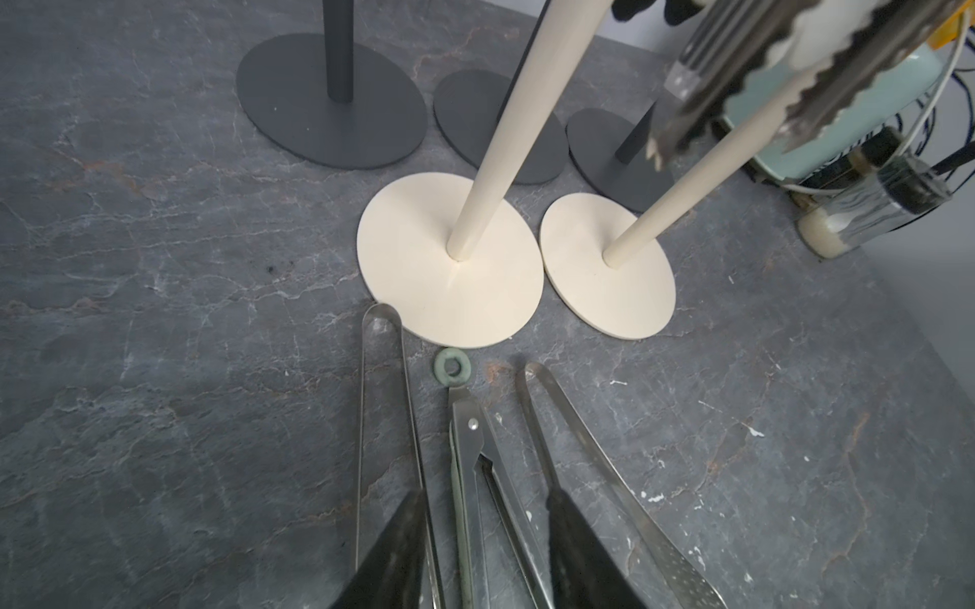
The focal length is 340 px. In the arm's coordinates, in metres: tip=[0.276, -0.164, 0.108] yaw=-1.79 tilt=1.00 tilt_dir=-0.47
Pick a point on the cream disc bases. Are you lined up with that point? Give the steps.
Cream disc bases: pixel (422, 275)
Going straight down, the gripper lands at: (415, 499)
Gap right in the image: about -0.008 m, ignoring height (the point only appears right of the landing spot because of the viewpoint)
Gap up in the image: about 0.127 m
Image right, in the arm's axes = (cos(yaw), sin(yaw)) = (cos(-1.79), sin(-1.79)) = (-0.217, -0.976)
Image up, in the arm's axes = (-sin(yaw), cos(yaw)) = (0.976, -0.217)
Move = gap right * image right + gap up * image up = -0.008 * (-0.217, -0.976) + 0.127 * (0.976, -0.217) = (0.126, -0.020) m
Goal = tip + move = (0.276, -0.164) + (0.126, -0.020) = (0.402, -0.184) m
Distance to move = sqrt(0.126^2 + (-0.020)^2) = 0.128 m
Lined up (within 0.02 m)? 0.128 >= 0.02, so no
